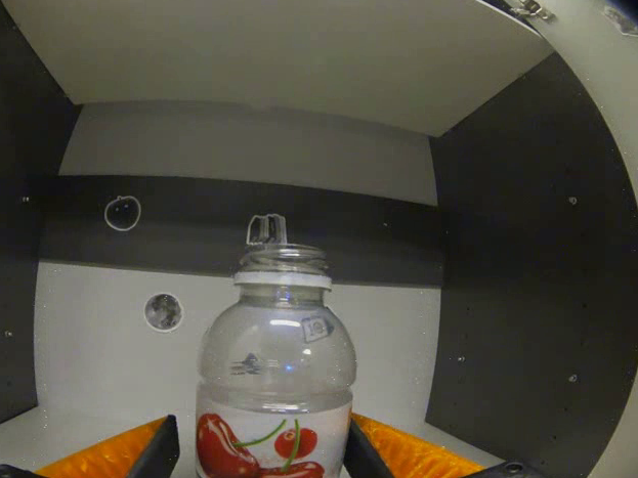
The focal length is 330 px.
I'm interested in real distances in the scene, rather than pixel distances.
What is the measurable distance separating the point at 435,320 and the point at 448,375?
78mm

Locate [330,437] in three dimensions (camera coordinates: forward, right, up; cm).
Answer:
(9.2, 0.6, -7.4)

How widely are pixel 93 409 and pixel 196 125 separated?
0.386m

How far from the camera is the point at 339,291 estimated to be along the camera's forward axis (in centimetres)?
34.9

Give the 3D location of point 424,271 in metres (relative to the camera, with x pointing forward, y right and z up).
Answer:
(0.386, 0.128, -0.042)

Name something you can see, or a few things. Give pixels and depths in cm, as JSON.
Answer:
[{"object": "bottle", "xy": [273, 432], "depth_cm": 8.2}]

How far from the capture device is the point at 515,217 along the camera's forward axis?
0.928ft

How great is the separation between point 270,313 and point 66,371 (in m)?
0.315

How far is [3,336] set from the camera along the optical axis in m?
0.188

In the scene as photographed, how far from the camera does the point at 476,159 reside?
0.348 m

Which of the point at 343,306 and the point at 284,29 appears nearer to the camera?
the point at 284,29

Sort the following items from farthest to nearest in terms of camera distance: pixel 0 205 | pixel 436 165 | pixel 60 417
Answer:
pixel 436 165 → pixel 60 417 → pixel 0 205

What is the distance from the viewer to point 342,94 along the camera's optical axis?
0.351m

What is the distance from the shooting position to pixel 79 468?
0.063 meters

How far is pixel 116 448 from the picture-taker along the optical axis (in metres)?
0.085

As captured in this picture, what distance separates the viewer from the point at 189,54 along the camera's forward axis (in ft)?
0.867

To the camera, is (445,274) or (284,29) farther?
(445,274)

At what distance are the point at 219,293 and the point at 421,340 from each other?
243 mm
